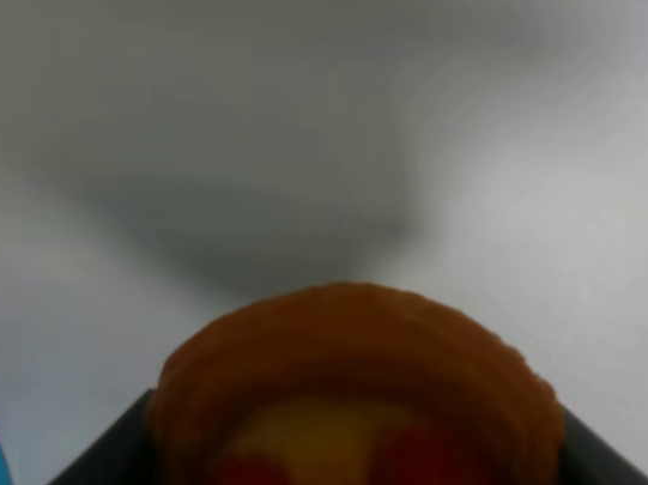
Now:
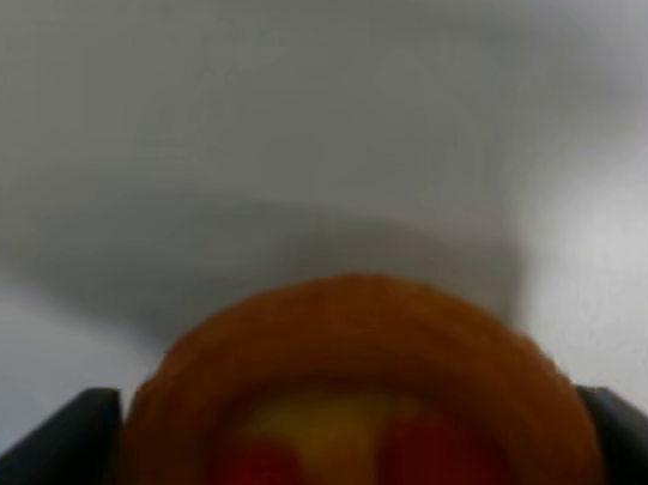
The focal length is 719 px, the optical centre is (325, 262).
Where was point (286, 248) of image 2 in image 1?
[232, 219]
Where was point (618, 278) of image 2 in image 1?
[515, 240]
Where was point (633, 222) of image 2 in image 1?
[523, 190]
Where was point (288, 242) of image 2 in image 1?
[233, 213]
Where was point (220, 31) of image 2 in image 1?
[168, 33]
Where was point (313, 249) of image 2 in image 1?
[255, 219]
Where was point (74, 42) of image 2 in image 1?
[48, 44]
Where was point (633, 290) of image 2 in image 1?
[528, 250]
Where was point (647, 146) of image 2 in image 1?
[529, 125]
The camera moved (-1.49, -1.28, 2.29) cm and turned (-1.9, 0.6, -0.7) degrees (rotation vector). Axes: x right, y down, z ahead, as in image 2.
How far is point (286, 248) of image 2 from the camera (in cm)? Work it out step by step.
Same point in image 1: (232, 219)
Lens distortion: small
Corrected for the turn = (232, 219) rotated by (1.9, -0.6, 0.7) degrees = (225, 194)
Disparity in x = 225 - 286 = -61 px
Pixels from centre = 225 - 325 = -100 px
Depth = (focal length · move right - pixels from centre · move ahead) / disparity = (719 · (-1.49) - (-100) · 2.29) / (-61) = (-1071.31 - (-229)) / (-61) = -842.31 / (-61) = 13.8 cm
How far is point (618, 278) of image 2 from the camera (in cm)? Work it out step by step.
Same point in image 1: (515, 240)
Lens distortion: small
Corrected for the turn = (515, 240) rotated by (1.9, -0.6, 0.7) degrees = (508, 218)
Disparity in x = 508 - 618 = -110 px
Pixels from centre = 508 - 325 = 183 px
Depth = (focal length · move right - pixels from centre · move ahead) / disparity = (719 · (-1.49) - 183 · 2.29) / (-110) = (-1071.31 - 419.07) / (-110) = -1490.38 / (-110) = 13.5 cm
